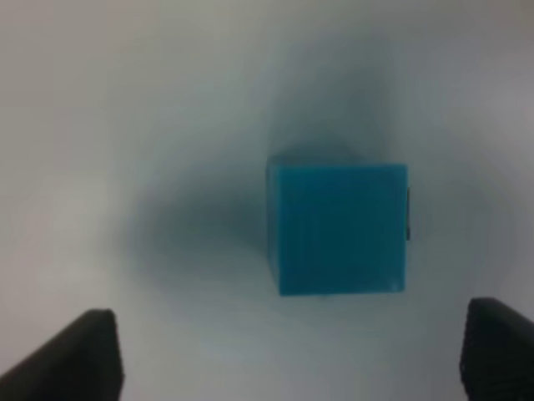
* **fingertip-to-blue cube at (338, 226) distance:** 1.6in
